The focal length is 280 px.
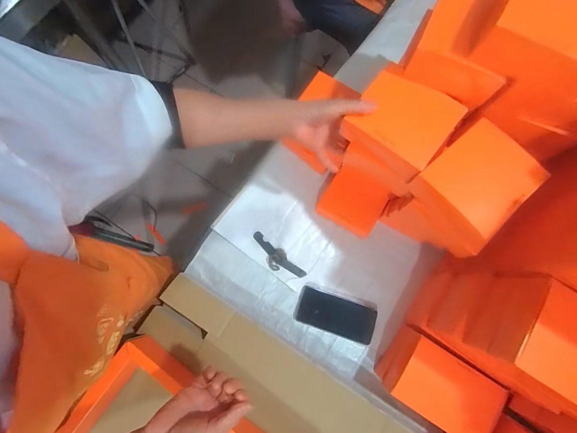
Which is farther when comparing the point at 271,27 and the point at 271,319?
the point at 271,27

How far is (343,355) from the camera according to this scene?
23.39 inches

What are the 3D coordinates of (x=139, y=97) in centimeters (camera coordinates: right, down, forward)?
(-15.2, -12.2, 29.1)

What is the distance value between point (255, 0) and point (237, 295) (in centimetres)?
160.6

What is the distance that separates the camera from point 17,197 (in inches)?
6.34

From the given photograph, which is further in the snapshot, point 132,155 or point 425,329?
point 425,329

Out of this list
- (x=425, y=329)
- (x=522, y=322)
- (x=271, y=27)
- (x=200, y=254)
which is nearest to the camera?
(x=522, y=322)

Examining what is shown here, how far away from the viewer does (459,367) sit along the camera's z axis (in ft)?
1.617

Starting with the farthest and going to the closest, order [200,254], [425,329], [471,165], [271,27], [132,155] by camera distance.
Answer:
1. [271,27]
2. [200,254]
3. [425,329]
4. [471,165]
5. [132,155]

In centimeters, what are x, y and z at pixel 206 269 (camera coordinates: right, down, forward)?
(-18.4, 11.7, 63.5)

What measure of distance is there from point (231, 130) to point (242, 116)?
0.023m

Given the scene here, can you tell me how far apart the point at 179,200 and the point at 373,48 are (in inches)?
40.83

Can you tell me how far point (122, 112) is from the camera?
26.9 centimetres

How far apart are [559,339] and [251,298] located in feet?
1.609

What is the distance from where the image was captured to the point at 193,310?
0.572 m

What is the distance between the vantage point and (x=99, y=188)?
0.843 feet

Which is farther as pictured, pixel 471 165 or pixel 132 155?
pixel 471 165

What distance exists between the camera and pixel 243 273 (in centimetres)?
63.0

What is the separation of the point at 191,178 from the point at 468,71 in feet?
4.014

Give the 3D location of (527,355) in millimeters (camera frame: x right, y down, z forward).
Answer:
(269, 156, 319)

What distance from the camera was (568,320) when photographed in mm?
328

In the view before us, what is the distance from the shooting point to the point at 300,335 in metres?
0.607

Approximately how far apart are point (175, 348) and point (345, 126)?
20.00 inches
